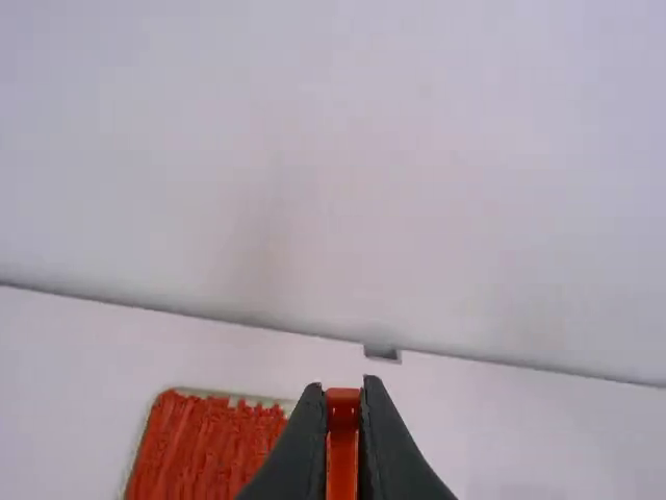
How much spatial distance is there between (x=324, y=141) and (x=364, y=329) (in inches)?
13.15

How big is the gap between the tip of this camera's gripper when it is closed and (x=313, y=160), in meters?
0.436

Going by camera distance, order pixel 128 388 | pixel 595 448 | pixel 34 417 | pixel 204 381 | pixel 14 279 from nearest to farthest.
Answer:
1. pixel 34 417
2. pixel 128 388
3. pixel 204 381
4. pixel 14 279
5. pixel 595 448

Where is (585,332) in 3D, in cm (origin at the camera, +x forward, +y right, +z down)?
(74.0, 44.7, 14.5)

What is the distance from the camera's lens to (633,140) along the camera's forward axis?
1.709ft

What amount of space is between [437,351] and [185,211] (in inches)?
19.20

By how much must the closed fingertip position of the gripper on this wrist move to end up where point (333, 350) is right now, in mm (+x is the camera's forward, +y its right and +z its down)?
(555, -14, 120)

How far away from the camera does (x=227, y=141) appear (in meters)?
0.482

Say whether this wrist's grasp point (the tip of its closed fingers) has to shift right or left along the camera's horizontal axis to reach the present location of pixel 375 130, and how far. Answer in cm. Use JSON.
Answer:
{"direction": "right", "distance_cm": 3.9}

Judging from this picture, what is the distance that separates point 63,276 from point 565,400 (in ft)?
2.766

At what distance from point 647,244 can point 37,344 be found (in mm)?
878

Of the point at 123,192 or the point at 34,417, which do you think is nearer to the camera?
the point at 34,417

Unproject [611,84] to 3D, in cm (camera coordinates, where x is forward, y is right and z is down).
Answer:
(47.8, 32.0, -20.1)

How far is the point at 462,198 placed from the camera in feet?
1.805

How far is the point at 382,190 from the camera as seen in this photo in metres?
0.534

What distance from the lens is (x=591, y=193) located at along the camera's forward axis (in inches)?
22.17

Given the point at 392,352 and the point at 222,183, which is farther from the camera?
the point at 392,352

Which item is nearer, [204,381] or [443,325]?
[204,381]

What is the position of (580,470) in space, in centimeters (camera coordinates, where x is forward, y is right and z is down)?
(60.8, 36.0, 32.7)

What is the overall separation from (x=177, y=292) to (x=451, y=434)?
1.497 feet

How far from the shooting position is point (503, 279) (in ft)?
2.114

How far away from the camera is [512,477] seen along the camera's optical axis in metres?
0.564

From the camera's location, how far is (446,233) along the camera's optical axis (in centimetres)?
58.3

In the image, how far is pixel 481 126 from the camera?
49.5 cm

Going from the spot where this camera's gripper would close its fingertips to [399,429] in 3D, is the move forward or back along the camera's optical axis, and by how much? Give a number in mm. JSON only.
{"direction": "back", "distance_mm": 26}

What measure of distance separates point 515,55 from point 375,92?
16.1cm

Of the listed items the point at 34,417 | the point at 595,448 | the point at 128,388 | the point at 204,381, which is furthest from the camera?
the point at 595,448
